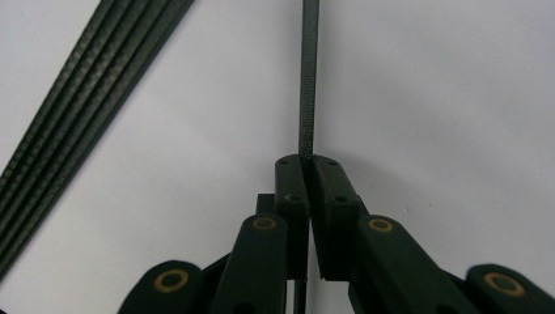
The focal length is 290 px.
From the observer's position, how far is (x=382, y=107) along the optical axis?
114mm

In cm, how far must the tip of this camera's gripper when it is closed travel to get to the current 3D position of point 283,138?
1.7

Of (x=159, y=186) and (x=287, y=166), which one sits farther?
(x=159, y=186)

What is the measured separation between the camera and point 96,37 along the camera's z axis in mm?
118

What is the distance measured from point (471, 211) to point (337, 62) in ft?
0.272

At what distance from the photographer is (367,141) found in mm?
116

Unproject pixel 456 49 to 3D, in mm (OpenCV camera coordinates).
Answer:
(69, -41, 109)

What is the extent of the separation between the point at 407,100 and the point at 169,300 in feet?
0.348

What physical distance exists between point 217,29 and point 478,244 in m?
0.140

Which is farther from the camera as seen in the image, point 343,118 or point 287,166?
point 343,118

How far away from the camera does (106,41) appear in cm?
11.7

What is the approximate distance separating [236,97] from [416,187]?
0.084m

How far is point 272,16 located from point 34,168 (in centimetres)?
12.6

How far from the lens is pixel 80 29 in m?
0.119

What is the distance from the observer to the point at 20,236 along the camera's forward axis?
13.7cm

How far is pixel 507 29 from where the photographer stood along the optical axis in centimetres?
10.6

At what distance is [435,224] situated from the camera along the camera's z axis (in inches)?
4.68

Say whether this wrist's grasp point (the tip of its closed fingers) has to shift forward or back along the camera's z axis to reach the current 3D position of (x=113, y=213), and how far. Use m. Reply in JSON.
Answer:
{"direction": "forward", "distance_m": 0.018}

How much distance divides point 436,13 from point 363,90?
3.9 cm

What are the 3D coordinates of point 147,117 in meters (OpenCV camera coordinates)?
(-0.056, -0.017, 0.123)

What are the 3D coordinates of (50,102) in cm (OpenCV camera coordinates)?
(-9.9, -2.4, 12.3)

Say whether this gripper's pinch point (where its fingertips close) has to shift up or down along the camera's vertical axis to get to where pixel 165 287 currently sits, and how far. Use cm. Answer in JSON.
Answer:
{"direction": "down", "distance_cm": 1.8}

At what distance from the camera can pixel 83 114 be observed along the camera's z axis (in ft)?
0.403

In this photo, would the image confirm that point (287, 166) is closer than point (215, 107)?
Yes

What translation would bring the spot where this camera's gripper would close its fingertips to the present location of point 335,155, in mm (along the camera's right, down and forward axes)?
(15, -7, 5)
